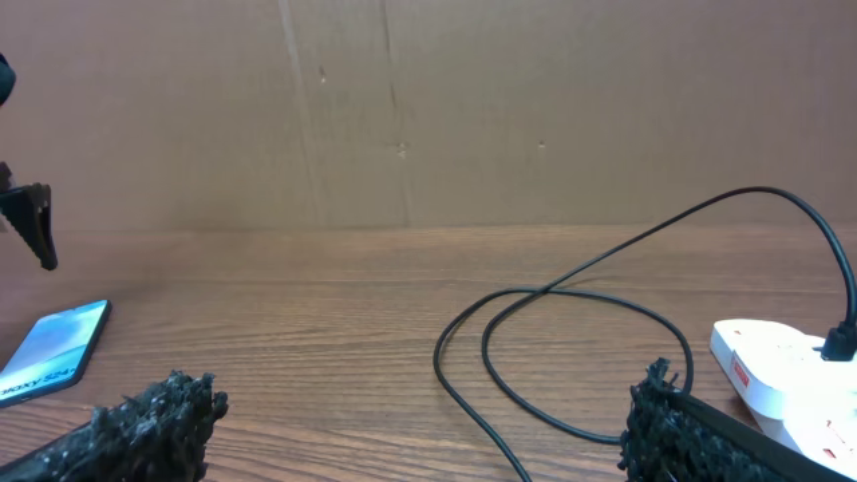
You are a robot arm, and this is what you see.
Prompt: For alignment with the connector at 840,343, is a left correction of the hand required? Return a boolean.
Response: false

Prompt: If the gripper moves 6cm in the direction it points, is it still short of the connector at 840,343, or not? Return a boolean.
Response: true

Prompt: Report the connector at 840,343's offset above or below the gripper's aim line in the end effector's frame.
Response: down 9.1cm

